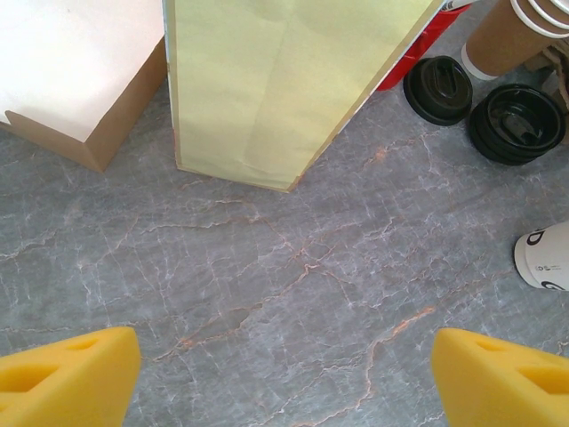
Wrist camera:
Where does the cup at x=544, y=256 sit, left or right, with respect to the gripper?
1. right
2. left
1.
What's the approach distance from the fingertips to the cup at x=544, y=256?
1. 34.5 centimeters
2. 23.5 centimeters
2.
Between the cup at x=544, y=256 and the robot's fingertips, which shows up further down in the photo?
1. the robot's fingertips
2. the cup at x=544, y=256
1.
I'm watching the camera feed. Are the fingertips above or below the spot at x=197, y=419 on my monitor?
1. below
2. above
2.
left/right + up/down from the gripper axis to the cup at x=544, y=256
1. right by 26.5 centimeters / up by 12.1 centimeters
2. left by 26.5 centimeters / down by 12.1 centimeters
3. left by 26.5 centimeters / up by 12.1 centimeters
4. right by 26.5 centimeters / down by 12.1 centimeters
4.
